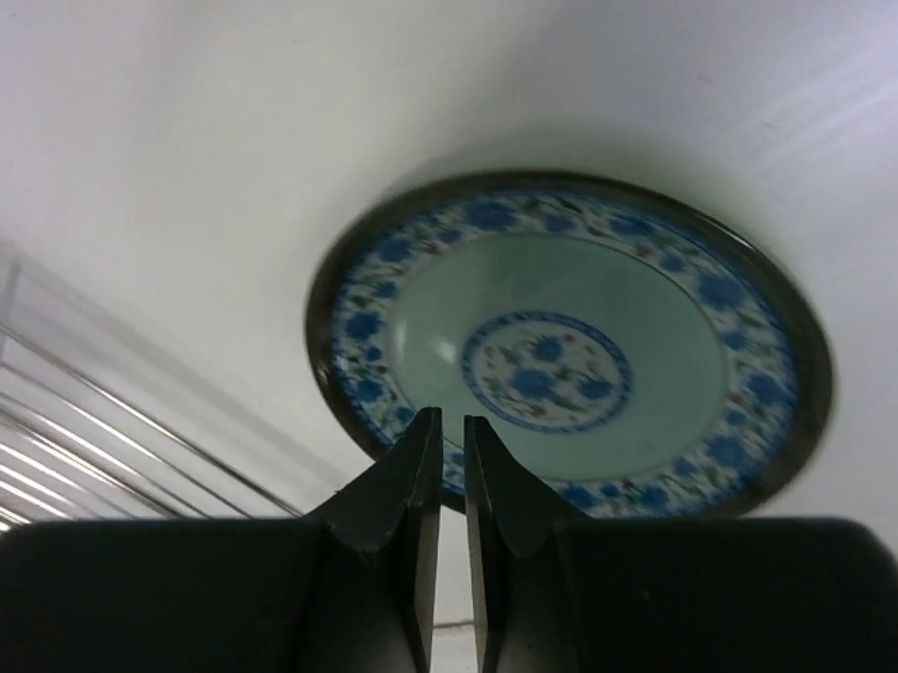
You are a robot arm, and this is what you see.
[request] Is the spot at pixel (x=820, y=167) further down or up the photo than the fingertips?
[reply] Up.
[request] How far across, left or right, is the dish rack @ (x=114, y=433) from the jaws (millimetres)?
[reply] Left: 179 mm.
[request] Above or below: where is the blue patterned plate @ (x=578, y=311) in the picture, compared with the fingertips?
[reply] Above.
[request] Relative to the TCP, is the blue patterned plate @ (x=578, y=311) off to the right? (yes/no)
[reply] Yes.
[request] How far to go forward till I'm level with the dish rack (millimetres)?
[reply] ~74 mm.
